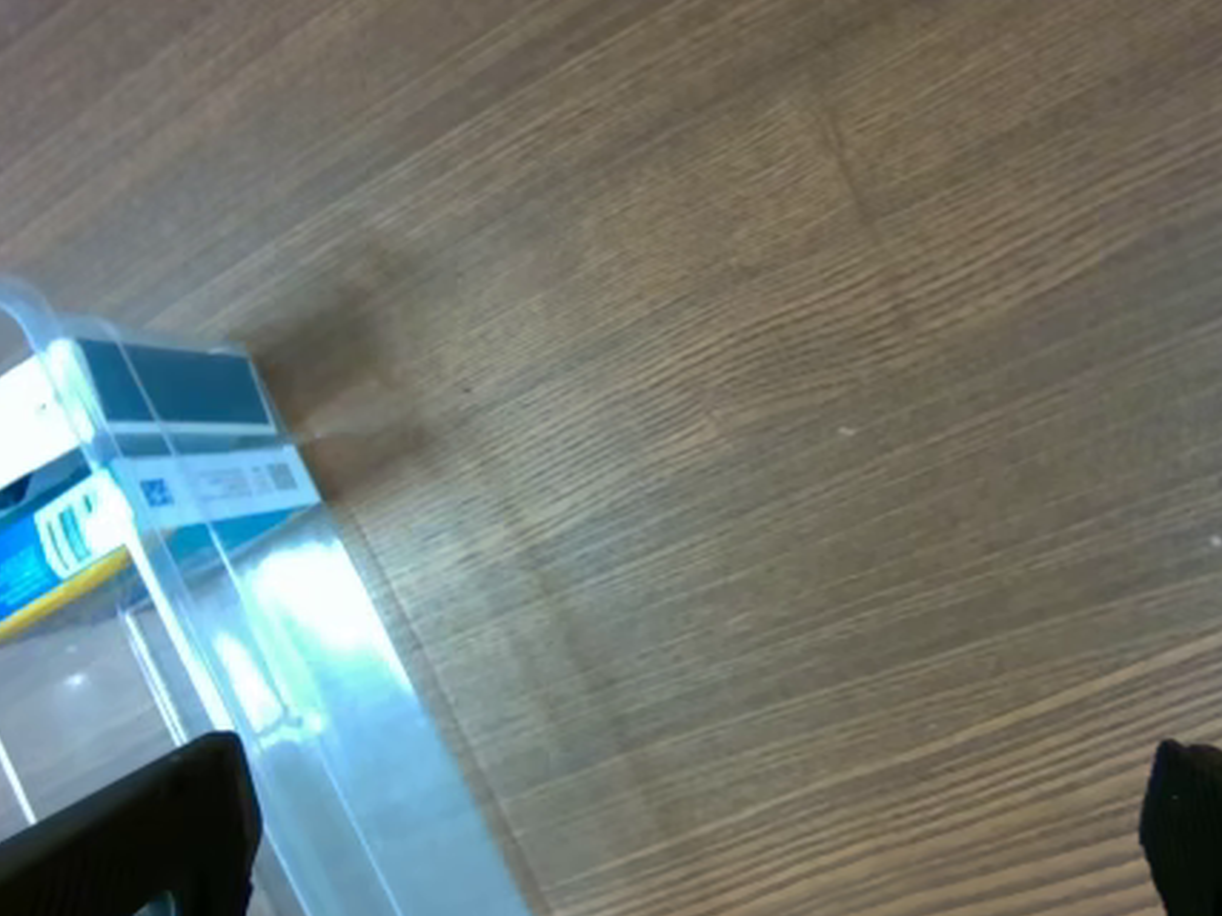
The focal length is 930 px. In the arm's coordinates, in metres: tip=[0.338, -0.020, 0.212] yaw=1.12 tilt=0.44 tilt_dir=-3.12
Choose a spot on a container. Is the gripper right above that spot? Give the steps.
Container: pixel (93, 702)
Where the gripper would land: (868, 518)
Gap right in the image: about -0.328 m
Gap up in the image: about -0.090 m
Image right, in the arm's axes = (cos(yaw), sin(yaw)) = (cos(1.12), sin(1.12)) = (0.436, 0.900)
Image up, in the arm's axes = (-sin(yaw), cos(yaw)) = (-0.900, 0.436)
Move = gap right * image right + gap up * image up = -0.328 * (0.436, 0.900) + (-0.090) * (-0.900, 0.436) = (-0.062, -0.334) m
New position = tip + move = (0.338, -0.020) + (-0.062, -0.334) = (0.276, -0.354) m
Distance to move = sqrt((-0.062)^2 + (-0.334)^2) = 0.340 m
Lined up (within 0.02 m)? 0.340 >= 0.02, so no
